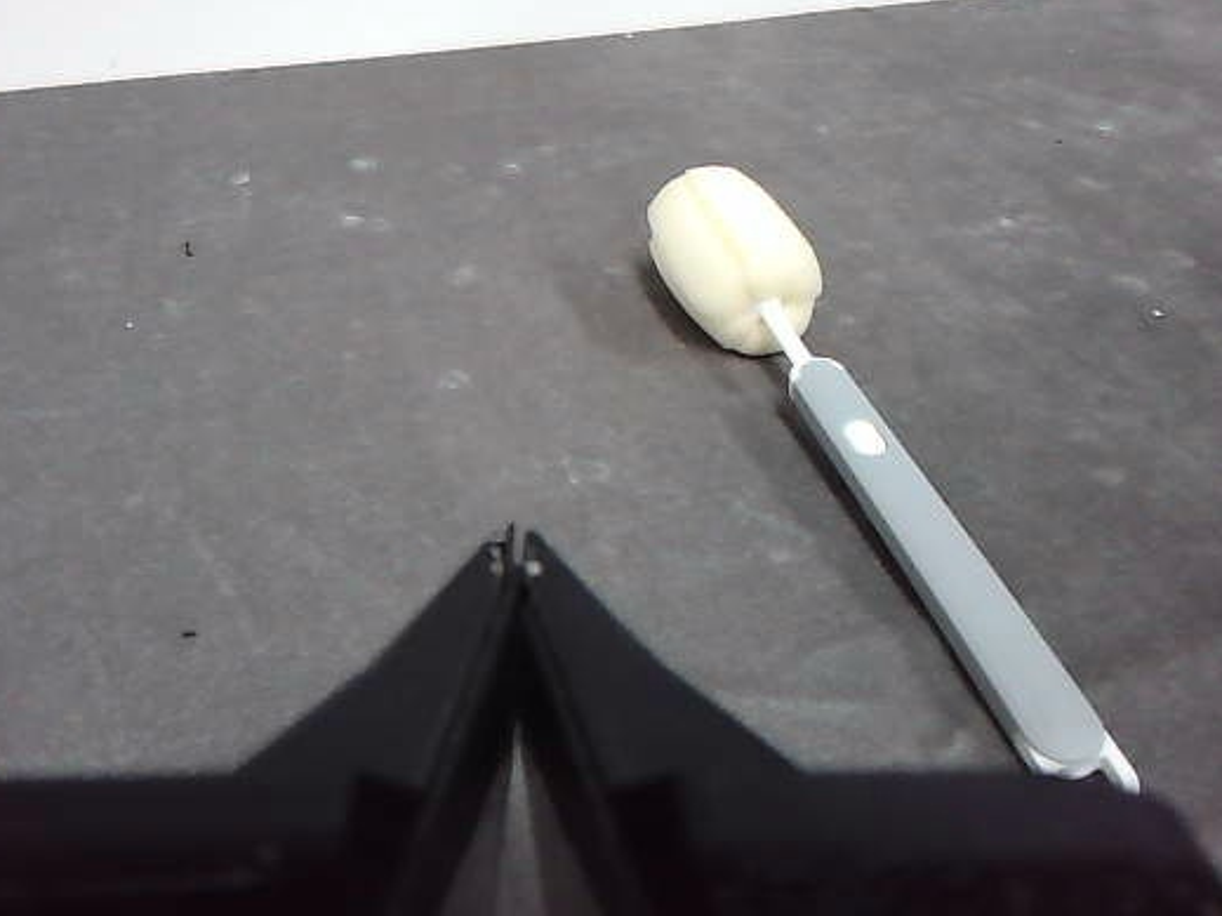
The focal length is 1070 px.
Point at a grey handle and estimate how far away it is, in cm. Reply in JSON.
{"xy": [1039, 702], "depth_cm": 25.1}
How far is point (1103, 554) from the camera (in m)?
0.306
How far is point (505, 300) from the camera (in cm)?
45.2
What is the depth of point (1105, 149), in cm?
57.8
